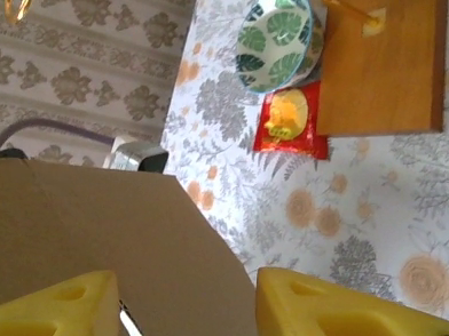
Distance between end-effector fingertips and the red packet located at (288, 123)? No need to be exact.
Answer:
About 42 centimeters straight-line.
